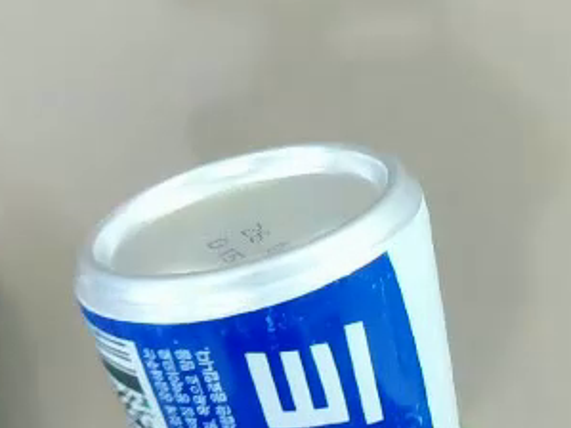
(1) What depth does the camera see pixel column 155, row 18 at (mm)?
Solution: 206 mm.
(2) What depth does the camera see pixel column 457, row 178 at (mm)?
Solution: 237 mm.
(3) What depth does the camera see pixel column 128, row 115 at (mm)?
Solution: 213 mm.
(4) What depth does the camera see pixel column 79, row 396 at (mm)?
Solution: 239 mm.
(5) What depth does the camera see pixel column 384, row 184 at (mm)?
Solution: 93 mm.
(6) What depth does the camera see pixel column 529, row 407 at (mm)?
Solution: 272 mm.
